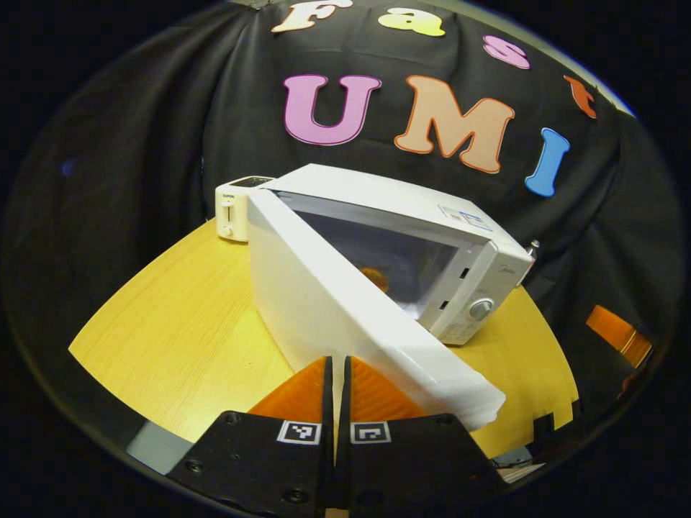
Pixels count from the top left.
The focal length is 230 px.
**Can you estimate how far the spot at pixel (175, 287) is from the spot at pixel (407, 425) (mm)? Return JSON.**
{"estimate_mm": 491}

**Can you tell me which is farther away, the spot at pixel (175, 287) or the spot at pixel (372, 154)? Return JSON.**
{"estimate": "spot at pixel (372, 154)"}

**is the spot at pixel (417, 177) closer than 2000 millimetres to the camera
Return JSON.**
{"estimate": true}

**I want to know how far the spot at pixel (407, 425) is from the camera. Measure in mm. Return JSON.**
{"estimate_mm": 63}

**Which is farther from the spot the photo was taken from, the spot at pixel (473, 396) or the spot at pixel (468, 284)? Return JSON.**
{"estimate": "spot at pixel (468, 284)"}

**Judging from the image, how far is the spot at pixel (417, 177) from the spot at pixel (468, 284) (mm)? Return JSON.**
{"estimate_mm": 471}

